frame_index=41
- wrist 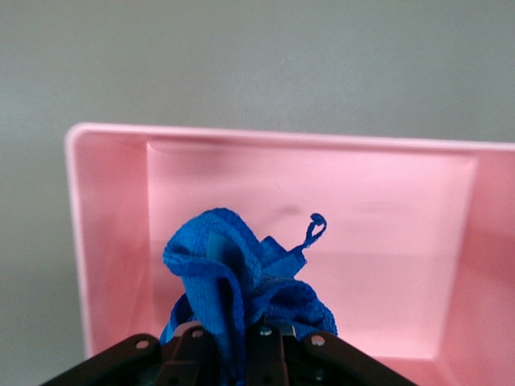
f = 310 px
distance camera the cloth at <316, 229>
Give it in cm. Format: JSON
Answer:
{"result_cm": 29.7}
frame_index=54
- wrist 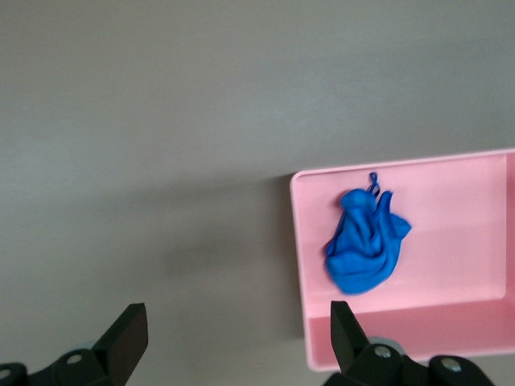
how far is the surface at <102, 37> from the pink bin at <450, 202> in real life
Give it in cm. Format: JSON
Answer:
{"result_cm": 51.8}
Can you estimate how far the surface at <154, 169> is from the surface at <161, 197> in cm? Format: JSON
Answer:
{"result_cm": 3.9}
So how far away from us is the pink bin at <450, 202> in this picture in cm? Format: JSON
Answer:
{"result_cm": 43.3}
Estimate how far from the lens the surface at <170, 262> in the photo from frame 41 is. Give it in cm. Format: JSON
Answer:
{"result_cm": 12.9}
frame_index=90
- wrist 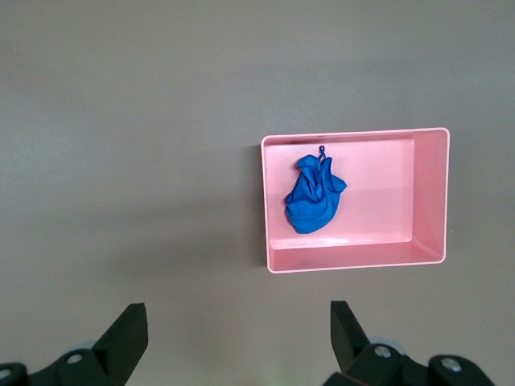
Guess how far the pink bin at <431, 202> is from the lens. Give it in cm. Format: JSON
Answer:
{"result_cm": 58.3}
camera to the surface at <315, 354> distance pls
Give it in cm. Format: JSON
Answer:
{"result_cm": 68.5}
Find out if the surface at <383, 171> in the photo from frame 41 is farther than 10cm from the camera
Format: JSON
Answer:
{"result": true}
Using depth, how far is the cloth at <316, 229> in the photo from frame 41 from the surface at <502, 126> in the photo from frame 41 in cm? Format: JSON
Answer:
{"result_cm": 18.6}
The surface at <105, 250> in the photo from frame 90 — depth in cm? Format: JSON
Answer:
{"result_cm": 63.9}
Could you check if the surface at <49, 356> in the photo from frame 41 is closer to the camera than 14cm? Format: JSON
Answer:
{"result": false}
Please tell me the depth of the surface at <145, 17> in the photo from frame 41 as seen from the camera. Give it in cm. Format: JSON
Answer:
{"result_cm": 26.1}
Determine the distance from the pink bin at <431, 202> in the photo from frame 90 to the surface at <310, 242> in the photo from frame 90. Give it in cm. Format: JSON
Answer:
{"result_cm": 24.1}
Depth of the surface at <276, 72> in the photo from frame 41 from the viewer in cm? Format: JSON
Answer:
{"result_cm": 26.7}
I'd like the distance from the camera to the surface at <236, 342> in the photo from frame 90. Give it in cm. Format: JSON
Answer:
{"result_cm": 67.7}
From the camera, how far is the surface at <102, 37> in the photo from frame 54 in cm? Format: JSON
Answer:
{"result_cm": 39.9}
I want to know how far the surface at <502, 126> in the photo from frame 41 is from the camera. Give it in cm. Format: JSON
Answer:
{"result_cm": 27.1}
